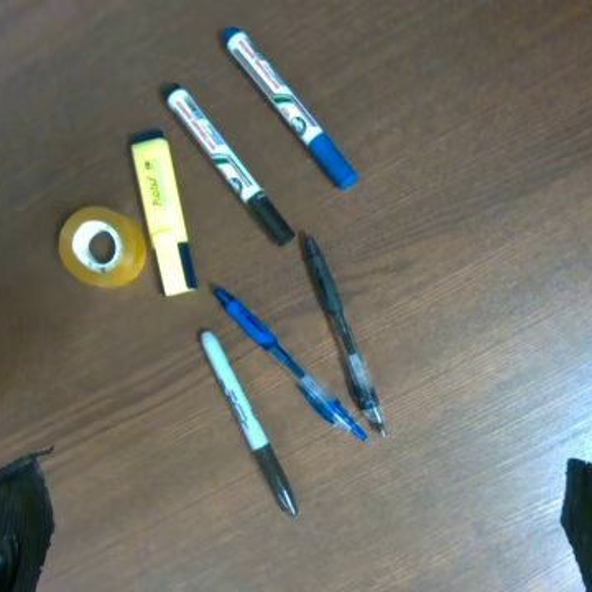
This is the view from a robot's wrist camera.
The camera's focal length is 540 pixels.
The tape roll would fall on which page of a book spread, left or right, if the image is printed as-is?
Answer: left
Someone faces the lens and wants the black pen at 362,393. Starting from the tape roll, which way should they reach, their left or right?
Answer: left
